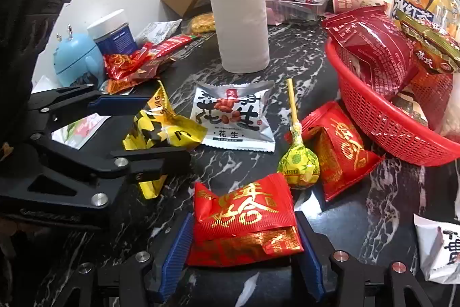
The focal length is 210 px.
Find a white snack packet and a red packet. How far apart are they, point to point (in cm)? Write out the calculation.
White snack packet: pixel (232, 112), depth ~ 15.3 cm
Red packet: pixel (344, 160), depth ~ 11.6 cm
Gap in the image plane ~ 7.9 cm
Depth gap = 15.3 - 11.6 = 3.7 cm
Total distance = sqrt(gap in the image plane**2 + depth gap**2) = sqrt(7.9**2 + 3.7**2) = 8.7 cm
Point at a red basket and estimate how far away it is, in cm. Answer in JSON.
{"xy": [389, 127], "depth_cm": 11.1}
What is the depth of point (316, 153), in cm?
13.0
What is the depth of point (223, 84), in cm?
22.1
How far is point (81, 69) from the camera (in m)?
0.217
